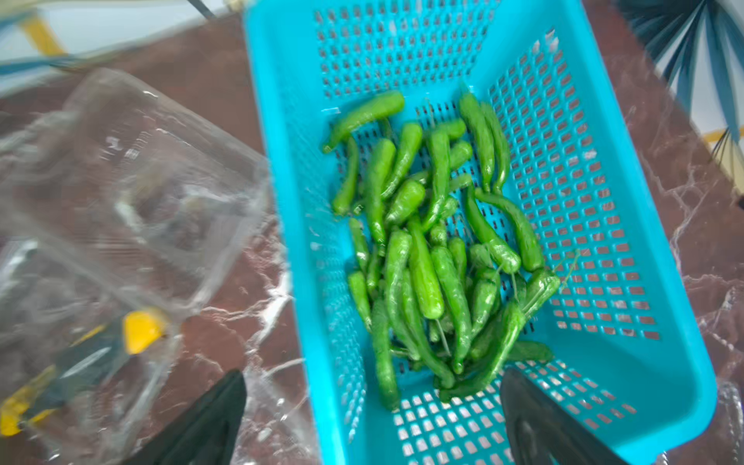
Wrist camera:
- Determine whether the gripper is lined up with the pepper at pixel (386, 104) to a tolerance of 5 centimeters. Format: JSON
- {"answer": false}
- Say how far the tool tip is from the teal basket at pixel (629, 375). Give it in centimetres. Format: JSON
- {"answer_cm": 23.3}
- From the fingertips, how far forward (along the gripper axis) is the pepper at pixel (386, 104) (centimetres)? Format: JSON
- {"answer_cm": 24.8}
